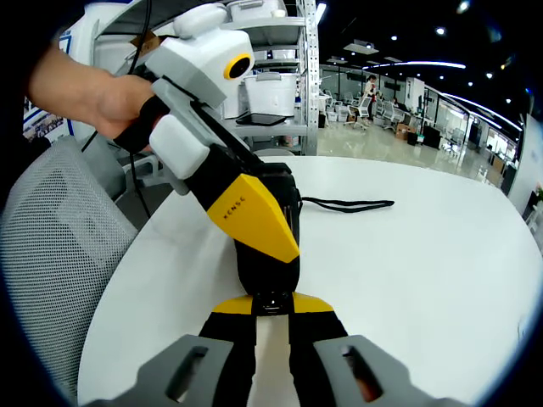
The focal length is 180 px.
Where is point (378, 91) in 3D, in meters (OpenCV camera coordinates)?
(3.224, -3.651, 3.967)

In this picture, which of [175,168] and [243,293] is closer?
[175,168]

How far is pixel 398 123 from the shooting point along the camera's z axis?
3327 millimetres

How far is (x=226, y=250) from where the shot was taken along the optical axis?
0.18 m

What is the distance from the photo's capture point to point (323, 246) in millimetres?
180

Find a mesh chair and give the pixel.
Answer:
(51, 271)

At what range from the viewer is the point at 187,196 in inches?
10.44

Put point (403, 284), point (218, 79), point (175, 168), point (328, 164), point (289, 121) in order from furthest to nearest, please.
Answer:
1. point (289, 121)
2. point (328, 164)
3. point (403, 284)
4. point (218, 79)
5. point (175, 168)

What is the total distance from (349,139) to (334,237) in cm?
353.2

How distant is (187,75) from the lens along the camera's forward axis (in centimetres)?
8.3

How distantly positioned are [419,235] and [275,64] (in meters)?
2.22

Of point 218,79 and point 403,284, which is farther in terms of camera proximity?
point 403,284

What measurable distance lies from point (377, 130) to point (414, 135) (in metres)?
1.03

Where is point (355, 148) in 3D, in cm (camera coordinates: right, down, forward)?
(137.5, -103.3, 269.7)

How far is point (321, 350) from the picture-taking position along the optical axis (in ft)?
0.16

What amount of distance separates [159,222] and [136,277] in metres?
0.09

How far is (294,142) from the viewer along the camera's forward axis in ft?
6.59

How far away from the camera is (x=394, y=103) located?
3.77m

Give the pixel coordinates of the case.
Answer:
[268, 270]
